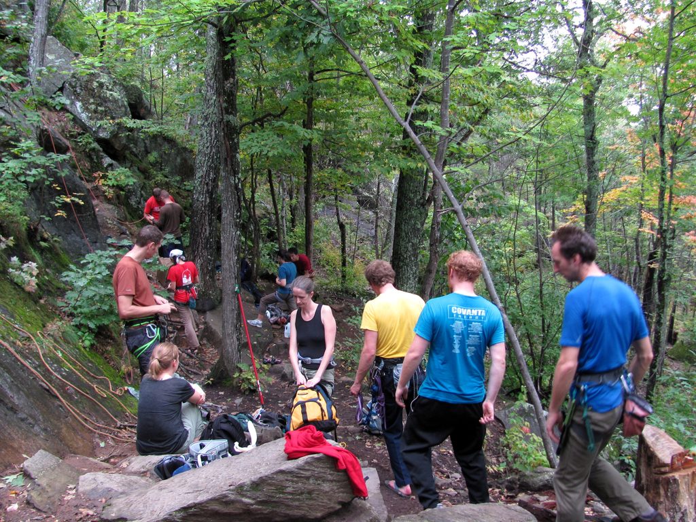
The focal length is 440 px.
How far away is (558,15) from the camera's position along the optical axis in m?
6.23

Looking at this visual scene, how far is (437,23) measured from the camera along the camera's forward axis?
29.6 feet

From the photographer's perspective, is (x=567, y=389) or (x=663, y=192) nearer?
(x=567, y=389)

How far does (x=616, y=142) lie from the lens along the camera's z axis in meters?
16.9

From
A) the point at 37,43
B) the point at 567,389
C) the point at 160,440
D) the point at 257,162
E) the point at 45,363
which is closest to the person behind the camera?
the point at 567,389

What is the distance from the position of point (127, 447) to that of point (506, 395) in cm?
815

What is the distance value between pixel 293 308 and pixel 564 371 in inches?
291

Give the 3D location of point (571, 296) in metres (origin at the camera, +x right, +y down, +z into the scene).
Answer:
(1.28, 0.20, 2.54)

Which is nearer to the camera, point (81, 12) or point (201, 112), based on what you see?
point (201, 112)

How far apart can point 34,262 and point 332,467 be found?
18.1ft

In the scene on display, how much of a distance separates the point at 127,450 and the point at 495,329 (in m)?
3.93

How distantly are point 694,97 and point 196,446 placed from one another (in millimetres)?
11194

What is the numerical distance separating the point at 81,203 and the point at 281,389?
5.17 m

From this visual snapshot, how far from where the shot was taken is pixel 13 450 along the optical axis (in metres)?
3.64

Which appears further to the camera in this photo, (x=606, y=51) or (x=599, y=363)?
(x=606, y=51)

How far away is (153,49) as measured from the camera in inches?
778

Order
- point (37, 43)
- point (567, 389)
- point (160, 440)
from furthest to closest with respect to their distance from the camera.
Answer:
point (37, 43) → point (160, 440) → point (567, 389)

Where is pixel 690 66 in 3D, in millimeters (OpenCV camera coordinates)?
(6374, -3620, 8219)

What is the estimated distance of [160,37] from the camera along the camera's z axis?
555cm

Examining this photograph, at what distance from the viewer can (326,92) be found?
870cm

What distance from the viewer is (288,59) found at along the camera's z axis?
828 centimetres

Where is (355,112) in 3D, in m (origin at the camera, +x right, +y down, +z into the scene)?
(0.17, -3.20, 9.54)

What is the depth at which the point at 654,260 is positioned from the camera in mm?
9500
